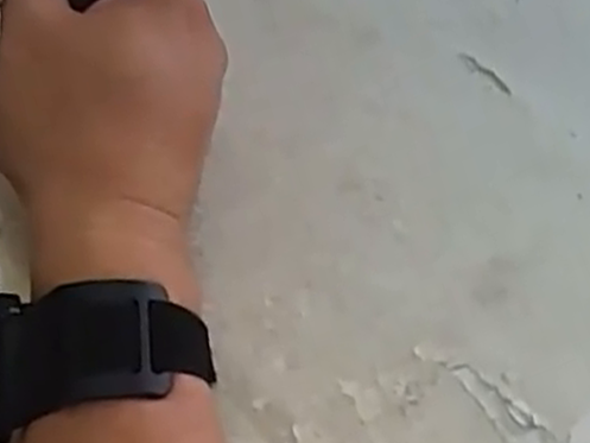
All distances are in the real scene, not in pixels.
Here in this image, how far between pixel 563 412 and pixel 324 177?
127mm

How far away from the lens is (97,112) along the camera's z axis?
0.958 feet

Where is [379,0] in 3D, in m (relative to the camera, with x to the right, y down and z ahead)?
(0.039, -0.103, 0.443)

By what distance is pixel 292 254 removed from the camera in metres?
0.373

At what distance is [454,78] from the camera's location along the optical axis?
0.423 metres

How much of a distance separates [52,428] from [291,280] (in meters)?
0.126

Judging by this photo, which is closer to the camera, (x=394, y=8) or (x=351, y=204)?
(x=351, y=204)

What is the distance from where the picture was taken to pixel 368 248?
1.235 ft

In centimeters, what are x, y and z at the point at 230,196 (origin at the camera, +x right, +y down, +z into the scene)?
(-2.6, -1.0, 37.6)

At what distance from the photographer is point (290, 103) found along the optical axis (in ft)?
1.297

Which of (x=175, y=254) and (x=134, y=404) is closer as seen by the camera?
(x=134, y=404)

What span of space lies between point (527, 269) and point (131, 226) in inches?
6.59

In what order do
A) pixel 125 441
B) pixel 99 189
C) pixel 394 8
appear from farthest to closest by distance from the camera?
1. pixel 394 8
2. pixel 99 189
3. pixel 125 441

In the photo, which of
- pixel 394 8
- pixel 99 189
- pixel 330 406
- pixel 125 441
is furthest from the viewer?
pixel 394 8

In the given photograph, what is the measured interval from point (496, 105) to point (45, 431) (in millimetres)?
247

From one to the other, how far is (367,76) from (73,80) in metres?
0.157

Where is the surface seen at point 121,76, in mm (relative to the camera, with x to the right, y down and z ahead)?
(-54, -45, 295)

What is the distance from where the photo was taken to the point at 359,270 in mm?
374

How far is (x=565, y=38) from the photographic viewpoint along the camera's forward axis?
0.443 meters

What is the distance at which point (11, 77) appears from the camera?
0.304 metres

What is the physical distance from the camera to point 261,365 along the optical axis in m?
0.349

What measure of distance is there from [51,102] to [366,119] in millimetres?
152

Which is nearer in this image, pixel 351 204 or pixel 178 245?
pixel 178 245
